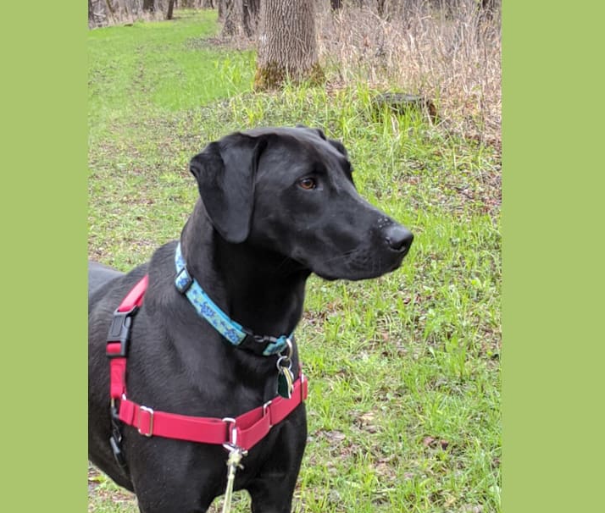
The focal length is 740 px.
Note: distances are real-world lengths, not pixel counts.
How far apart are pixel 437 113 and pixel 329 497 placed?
216 inches

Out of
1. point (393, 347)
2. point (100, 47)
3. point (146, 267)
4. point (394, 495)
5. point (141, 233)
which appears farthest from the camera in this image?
point (100, 47)

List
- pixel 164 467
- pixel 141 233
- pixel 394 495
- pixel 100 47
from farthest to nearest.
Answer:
pixel 100 47
pixel 141 233
pixel 394 495
pixel 164 467

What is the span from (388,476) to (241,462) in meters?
1.58

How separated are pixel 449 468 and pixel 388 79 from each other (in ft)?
19.6

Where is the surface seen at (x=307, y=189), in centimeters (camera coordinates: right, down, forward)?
(2, -23, 253)

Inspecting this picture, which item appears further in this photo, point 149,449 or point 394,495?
point 394,495

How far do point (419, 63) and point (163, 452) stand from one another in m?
7.10

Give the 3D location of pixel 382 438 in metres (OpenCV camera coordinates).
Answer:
(0.46, 1.04, 4.20)

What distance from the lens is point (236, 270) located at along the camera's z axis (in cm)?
248

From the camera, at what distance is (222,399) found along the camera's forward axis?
2469 millimetres

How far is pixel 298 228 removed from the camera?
2.49 meters

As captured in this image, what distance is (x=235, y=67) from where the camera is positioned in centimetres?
1239

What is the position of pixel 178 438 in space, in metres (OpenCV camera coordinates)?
(-0.41, 0.60, 2.41)

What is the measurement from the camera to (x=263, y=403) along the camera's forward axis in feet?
8.40

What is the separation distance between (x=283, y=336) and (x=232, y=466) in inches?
18.8

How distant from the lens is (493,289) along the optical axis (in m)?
5.52

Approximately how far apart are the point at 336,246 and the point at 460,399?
233cm

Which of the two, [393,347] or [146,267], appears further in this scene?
[393,347]

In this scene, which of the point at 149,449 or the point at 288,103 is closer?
the point at 149,449

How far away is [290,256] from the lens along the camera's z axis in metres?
2.49

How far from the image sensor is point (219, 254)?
8.18 feet

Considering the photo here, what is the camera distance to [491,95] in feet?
26.5
